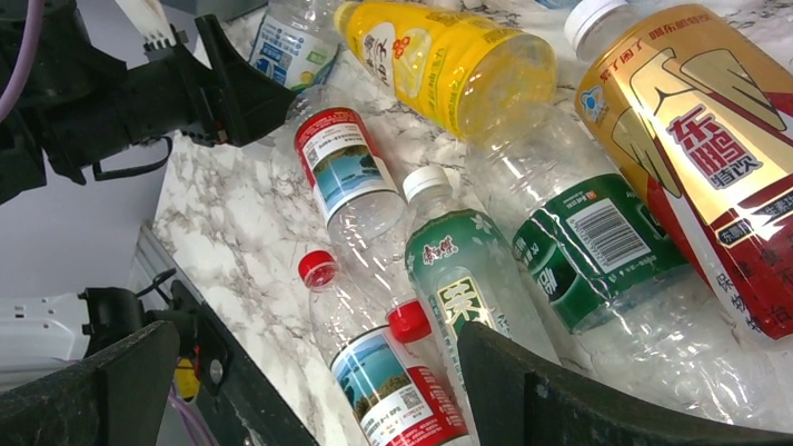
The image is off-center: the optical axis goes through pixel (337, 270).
Give me the position of the green label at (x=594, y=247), taking the gripper's closed fingertip point as the reference, in cm along the camera axes (x right, y down, z forward).
(12.3, -2.9, 6.8)

